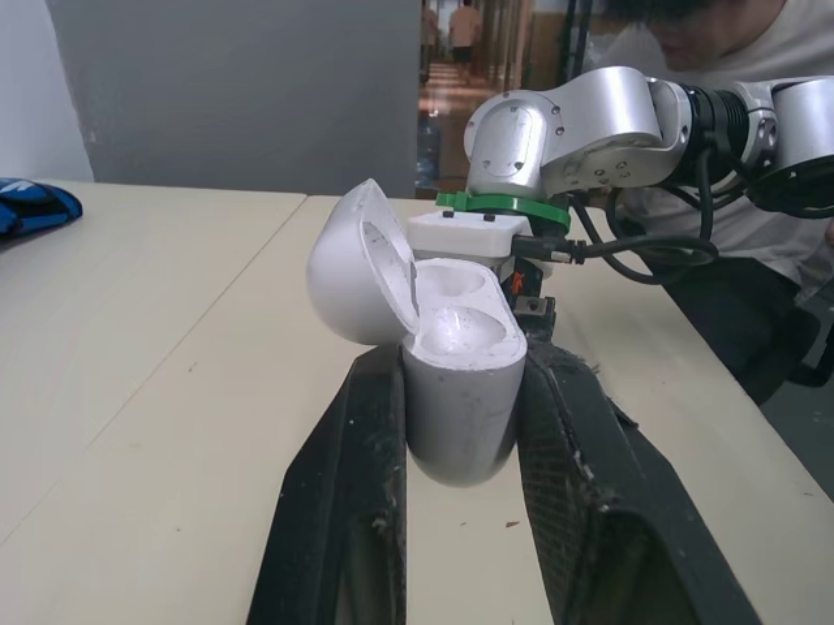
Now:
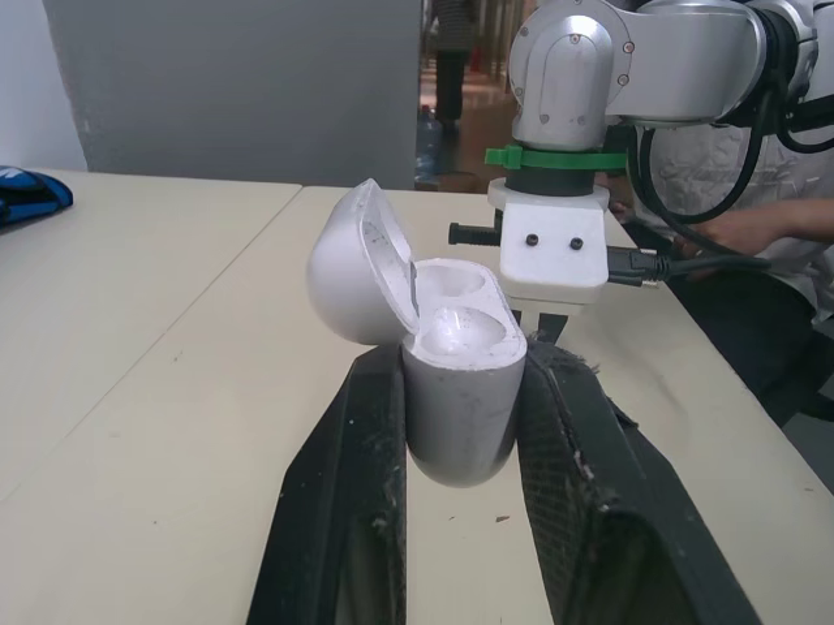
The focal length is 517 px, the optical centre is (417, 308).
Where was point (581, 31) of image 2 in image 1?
moved
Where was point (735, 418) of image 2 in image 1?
[732, 419]
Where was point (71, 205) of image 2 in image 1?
[80, 216]
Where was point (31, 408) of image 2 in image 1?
[50, 417]
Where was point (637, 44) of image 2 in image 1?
moved
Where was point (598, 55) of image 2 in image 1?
moved
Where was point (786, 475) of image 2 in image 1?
[781, 474]
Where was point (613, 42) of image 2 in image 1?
moved
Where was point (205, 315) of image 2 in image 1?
[214, 324]
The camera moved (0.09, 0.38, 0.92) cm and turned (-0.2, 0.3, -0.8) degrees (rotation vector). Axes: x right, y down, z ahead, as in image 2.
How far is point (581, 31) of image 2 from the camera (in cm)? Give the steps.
Match in image 1: it moved, so can't triangulate
Depth by eye ≈ 23.6 cm
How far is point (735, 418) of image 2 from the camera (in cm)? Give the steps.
Match in image 1: (732, 419)
Lens distortion: small
Without the rotation = (732, 419) rotated by (0.2, -0.3, 0.8) degrees = (727, 421)
Parallax in x = 727 − 735 = -8 px, too small to triangulate
Depth by eye ≈ 30.0 cm
